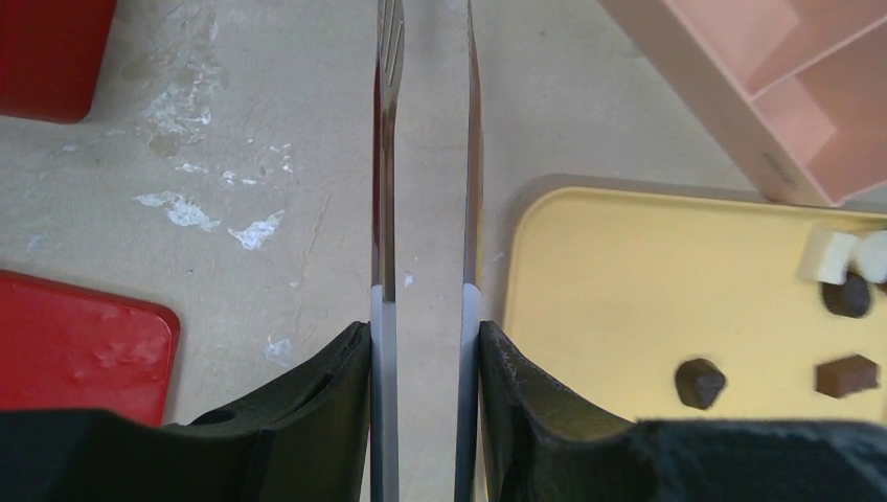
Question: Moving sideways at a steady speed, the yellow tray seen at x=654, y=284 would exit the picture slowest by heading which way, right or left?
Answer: left

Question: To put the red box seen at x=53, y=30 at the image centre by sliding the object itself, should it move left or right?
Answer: right

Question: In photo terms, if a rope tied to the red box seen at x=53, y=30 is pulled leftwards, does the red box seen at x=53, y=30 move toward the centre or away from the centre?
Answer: away from the centre

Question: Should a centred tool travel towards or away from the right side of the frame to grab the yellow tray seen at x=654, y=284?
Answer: towards

